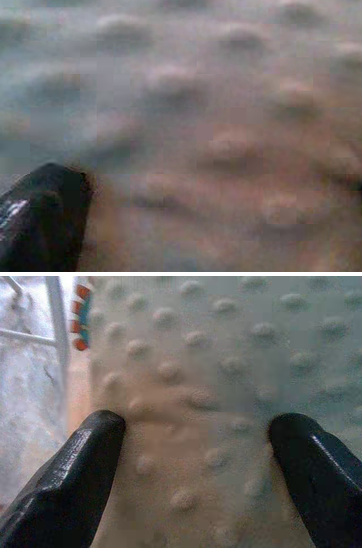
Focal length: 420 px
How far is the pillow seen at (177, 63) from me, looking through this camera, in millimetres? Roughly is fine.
101
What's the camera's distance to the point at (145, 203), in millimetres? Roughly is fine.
94
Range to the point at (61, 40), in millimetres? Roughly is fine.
102
